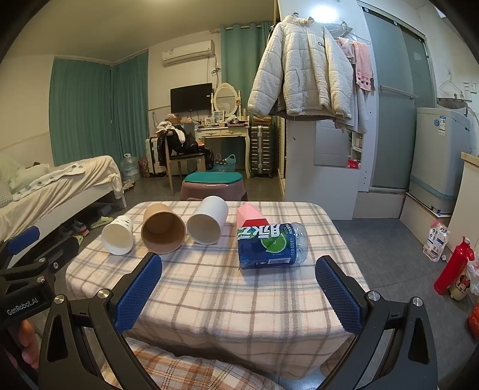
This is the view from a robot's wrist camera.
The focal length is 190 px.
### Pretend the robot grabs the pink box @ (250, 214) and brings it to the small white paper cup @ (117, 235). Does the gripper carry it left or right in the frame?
left

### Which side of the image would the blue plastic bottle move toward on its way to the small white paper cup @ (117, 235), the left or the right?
left

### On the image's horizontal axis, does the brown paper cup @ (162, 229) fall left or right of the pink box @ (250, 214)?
left

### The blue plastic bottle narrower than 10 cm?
Yep

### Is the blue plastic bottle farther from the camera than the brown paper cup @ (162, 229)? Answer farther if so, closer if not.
closer

